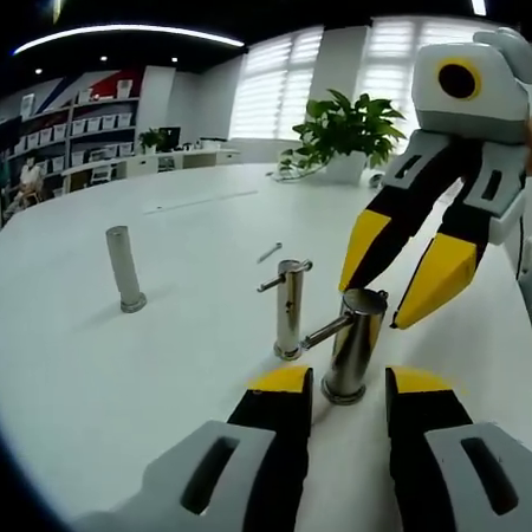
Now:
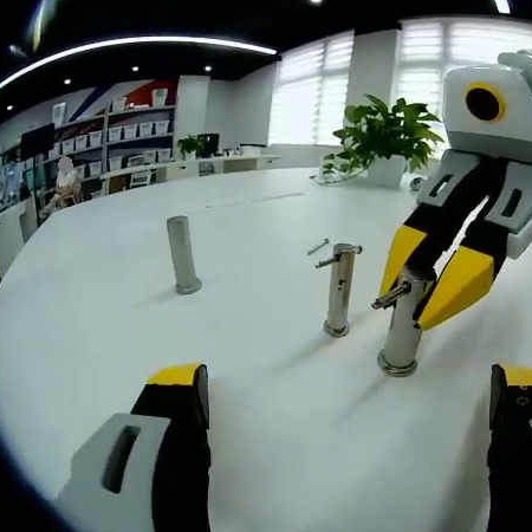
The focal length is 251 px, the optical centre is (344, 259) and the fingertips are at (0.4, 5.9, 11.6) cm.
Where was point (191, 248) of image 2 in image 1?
[133, 261]
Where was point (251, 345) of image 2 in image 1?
[195, 372]
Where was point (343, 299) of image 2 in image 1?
[291, 322]
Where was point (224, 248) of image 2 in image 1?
[172, 256]
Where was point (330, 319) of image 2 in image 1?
[280, 341]
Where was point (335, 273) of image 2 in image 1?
[281, 295]
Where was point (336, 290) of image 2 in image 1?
[284, 312]
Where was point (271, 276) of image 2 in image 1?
[218, 288]
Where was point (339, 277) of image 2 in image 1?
[286, 299]
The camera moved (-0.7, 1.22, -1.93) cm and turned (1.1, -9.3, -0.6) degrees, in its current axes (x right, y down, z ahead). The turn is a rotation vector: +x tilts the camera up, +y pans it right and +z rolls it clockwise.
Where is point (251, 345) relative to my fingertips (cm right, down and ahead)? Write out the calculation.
Match in image 1: (195, 372)
Lens distortion: too large to triangulate
Estimated depth ≈ 14.9 cm
Right of the camera ≈ -6.1 cm
Down from the camera ≈ 5.6 cm
Offset = (right, down, depth) - fingertips = (-6.1, 5.6, 14.9) - (0.4, 5.9, 11.6) = (-6.5, -0.3, 3.3) cm
Would the fingertips close on that exact spot? no
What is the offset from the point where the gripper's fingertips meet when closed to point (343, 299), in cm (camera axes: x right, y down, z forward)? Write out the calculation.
Match in image 1: (291, 322)
Lens distortion: small
With the camera's turn undone = (291, 322) rotated by (-1.1, 9.3, 0.6) degrees = (332, 325)
Shift in y = 325 - 299 = 26 px
Pixels from centre = 325 - 259 = 66 px
Depth = (focal length · move down - pixels from centre · move ahead) / shift = (251 · 1.22 - 66 · (-1.93)) / 26 = (306.22 - (-127.38)) / 26 = 433.6 / 26 = 16.7 cm
Right of the camera = (x - centre x) · depth / focal length = (343 - 344) · 16.7 / 251 = -0.1 cm
Down from the camera = (y - centre y) · depth / focal length = (299 - 259) · 16.7 / 251 = 2.7 cm
Offset = (right, down, depth) - fingertips = (-0.1, 2.7, 16.7) - (0.4, 5.9, 11.6) = (-0.5, -3.2, 5.1) cm
Would the fingertips close on that exact spot? no
